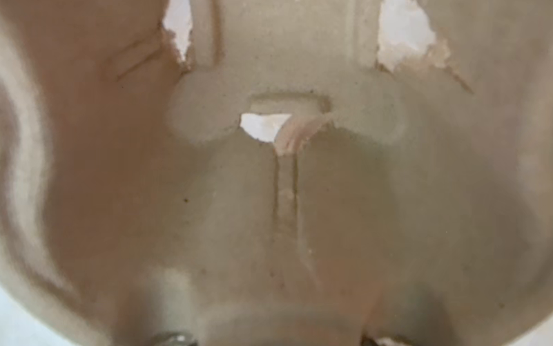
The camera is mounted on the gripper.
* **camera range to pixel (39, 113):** 7.8 cm
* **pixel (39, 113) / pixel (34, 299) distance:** 3.4 cm
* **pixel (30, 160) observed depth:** 8.0 cm
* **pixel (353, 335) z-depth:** 9.9 cm
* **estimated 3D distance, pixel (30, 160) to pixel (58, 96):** 1.1 cm
